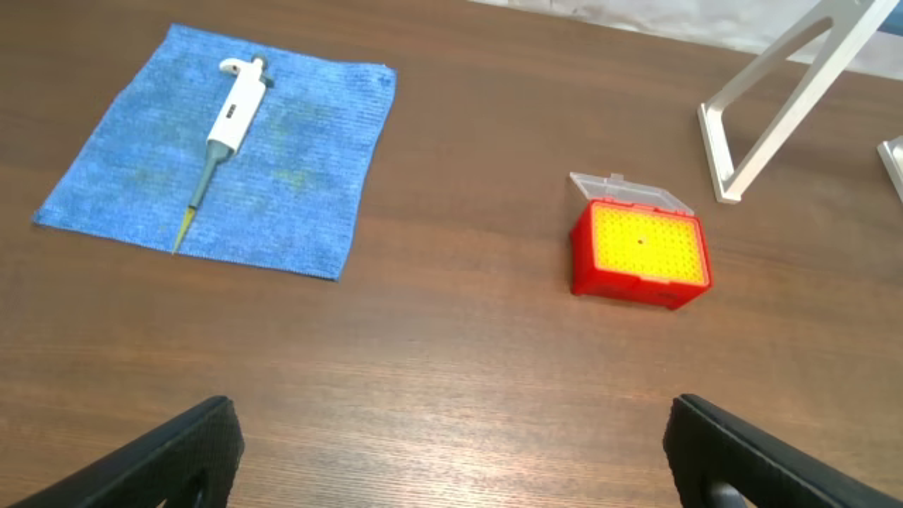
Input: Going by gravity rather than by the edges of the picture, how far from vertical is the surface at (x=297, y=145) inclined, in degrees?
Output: 89 deg.
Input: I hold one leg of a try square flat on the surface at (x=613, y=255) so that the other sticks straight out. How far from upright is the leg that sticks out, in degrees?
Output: 3 deg.
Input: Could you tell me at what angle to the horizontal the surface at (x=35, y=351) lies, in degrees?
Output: 0 deg.
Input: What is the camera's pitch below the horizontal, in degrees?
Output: 60 deg.
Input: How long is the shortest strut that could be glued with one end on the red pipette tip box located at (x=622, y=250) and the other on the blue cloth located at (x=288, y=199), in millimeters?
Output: 230mm.
